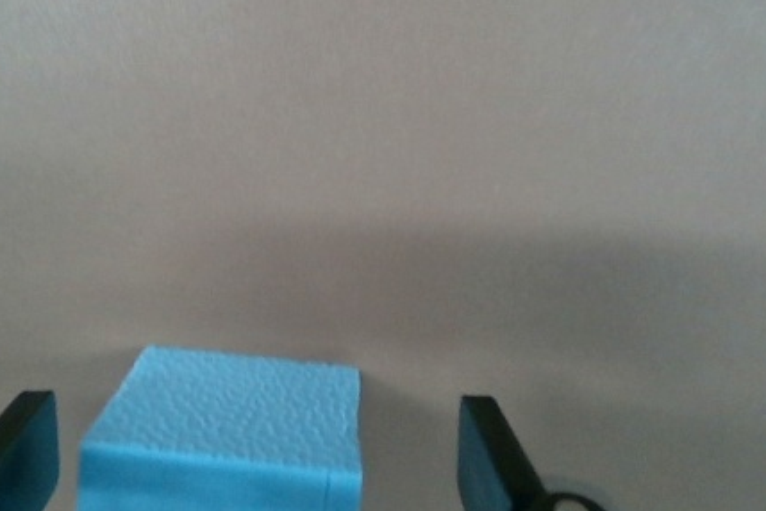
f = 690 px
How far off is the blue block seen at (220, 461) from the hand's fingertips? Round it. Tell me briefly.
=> The separation between the fingertips and the blue block seen at (220, 461) measures 3 cm.
